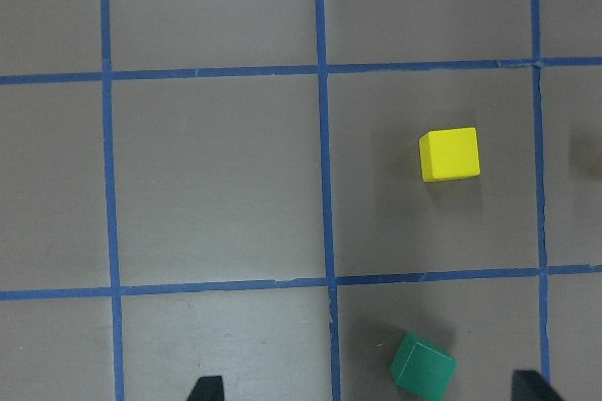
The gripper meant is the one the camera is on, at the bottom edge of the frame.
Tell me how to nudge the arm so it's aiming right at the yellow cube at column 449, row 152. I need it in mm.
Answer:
109 millimeters right, 84 millimeters up
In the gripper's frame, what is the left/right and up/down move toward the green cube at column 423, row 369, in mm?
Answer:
83 millimeters right, 135 millimeters down
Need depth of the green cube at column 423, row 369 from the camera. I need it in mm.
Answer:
480 millimeters
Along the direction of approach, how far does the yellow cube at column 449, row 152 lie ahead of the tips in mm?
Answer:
334 millimeters
